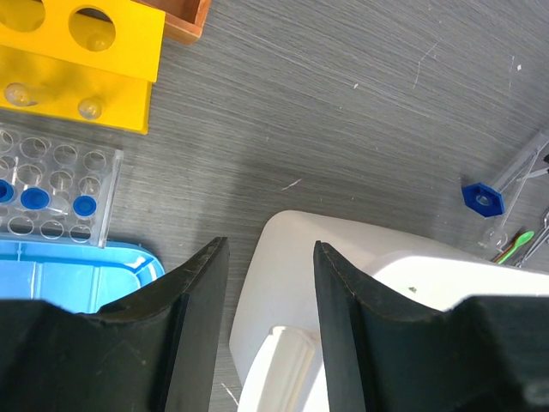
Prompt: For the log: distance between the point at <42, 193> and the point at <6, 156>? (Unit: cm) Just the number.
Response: 8.0

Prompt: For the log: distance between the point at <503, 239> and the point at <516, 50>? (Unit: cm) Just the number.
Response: 28.1

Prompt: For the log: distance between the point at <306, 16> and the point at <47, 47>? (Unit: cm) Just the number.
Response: 22.3

